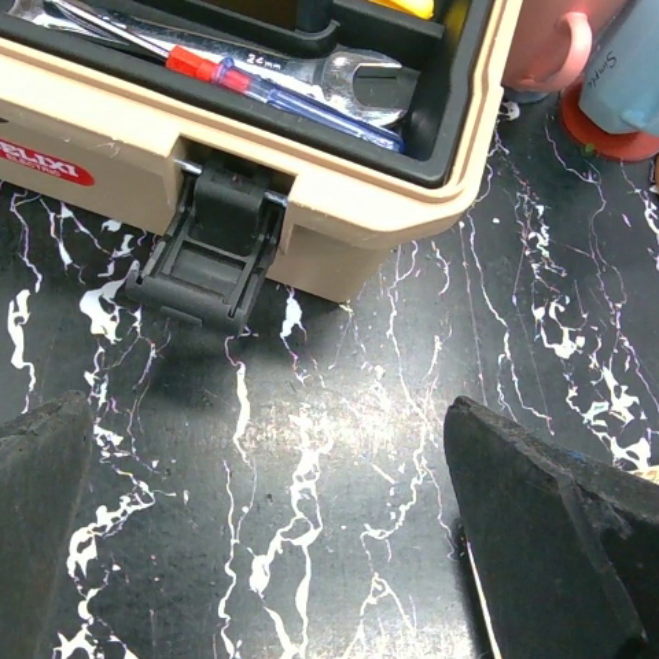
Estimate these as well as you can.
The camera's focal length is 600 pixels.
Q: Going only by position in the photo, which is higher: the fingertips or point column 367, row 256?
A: point column 367, row 256
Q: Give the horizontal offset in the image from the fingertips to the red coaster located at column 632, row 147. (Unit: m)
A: right by 0.278
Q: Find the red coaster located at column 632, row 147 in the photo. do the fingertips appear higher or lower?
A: lower
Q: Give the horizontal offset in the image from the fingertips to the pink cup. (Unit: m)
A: right by 0.187
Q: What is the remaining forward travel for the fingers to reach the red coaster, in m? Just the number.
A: 0.322
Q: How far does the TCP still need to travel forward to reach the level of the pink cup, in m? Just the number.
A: 0.308
